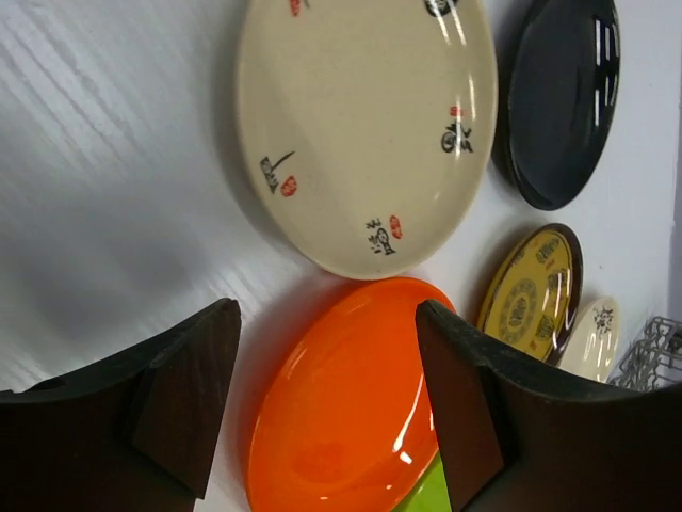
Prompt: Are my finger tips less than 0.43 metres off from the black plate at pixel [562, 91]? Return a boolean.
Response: true

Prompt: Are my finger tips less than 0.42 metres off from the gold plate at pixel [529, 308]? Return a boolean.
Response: true

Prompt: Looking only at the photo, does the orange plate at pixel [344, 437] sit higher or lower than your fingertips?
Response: lower

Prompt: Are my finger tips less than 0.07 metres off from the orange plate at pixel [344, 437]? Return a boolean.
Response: false

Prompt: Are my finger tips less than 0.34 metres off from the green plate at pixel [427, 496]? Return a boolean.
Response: true

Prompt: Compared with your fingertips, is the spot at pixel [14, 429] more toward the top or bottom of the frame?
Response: bottom

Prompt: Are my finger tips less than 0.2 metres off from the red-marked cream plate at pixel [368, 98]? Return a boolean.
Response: true

